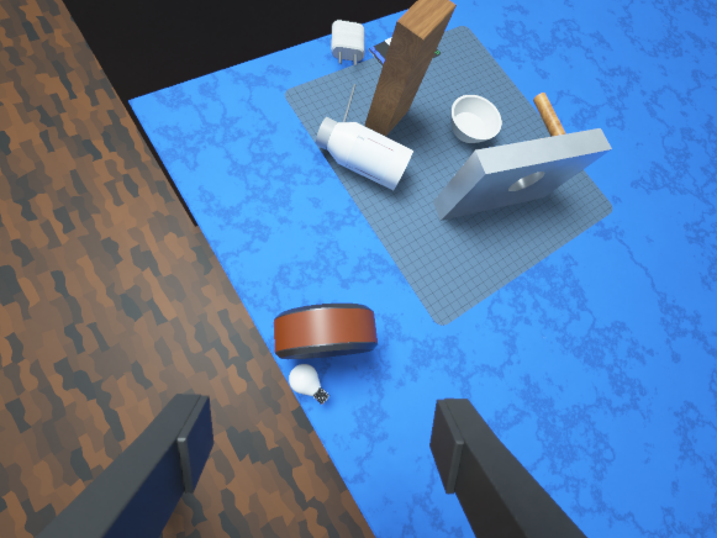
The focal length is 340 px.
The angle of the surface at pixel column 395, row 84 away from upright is 0°.
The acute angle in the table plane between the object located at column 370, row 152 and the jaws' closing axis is 23°.
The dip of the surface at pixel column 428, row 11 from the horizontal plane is 0°.
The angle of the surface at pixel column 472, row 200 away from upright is 0°.
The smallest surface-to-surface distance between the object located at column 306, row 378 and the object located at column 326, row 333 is 5 mm.
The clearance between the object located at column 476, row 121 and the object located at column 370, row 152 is 76 mm.
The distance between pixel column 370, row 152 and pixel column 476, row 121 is 175 mm.
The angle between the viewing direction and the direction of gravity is 22°.
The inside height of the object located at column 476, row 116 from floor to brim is 16 mm.
